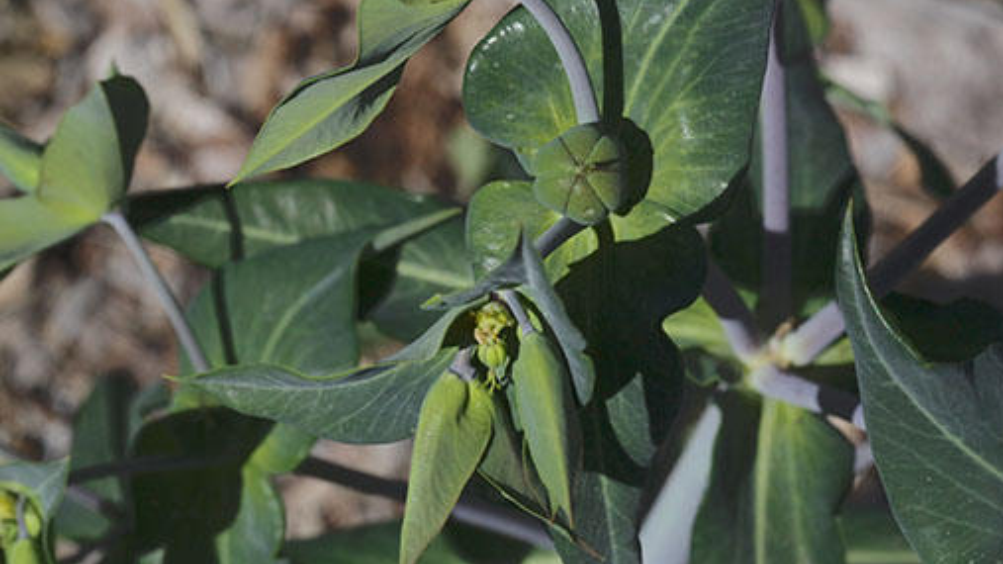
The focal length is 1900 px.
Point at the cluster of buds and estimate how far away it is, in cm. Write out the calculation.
Position in the image: (493, 341)
Edge pixels: (491, 301), (495, 388)
Apparent size = sqrt((495 - 491)**2 + (388 - 301)**2) = 87 px
Actual size ~ 1.0 cm
Distance from the camera = focal length * actual size / apparent size = 1900 * 1.0 / 87 = 21.8 cm
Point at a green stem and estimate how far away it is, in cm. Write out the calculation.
Position in the image: (159, 289)
Edge pixels: (113, 212), (206, 371)
Apparent size = sqrt((206 - 113)**2 + (371 - 212)**2) = 184 px
Actual size ~ 2.6 cm
Distance from the camera = focal length * actual size / apparent size = 1900 * 2.6 / 184 = 26.8 cm
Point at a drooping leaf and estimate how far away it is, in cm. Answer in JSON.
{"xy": [665, 46], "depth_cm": 23.0}
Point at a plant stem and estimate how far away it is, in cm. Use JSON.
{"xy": [984, 183], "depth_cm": 25.6}
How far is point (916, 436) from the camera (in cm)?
22.9
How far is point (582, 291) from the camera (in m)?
0.235
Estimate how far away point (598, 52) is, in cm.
23.4
